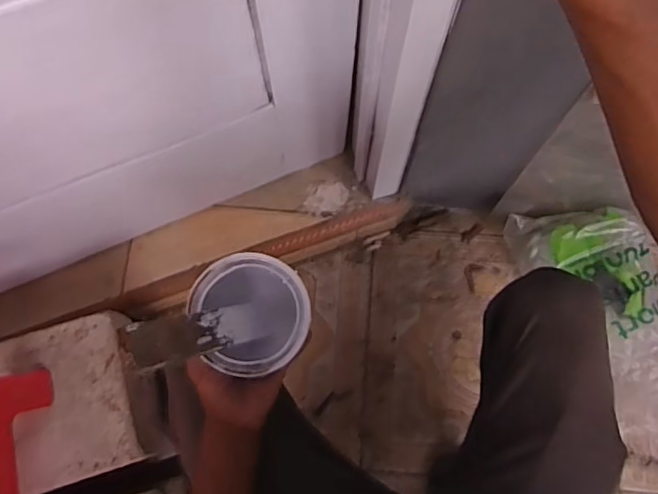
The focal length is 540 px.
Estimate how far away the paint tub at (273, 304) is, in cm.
50.6
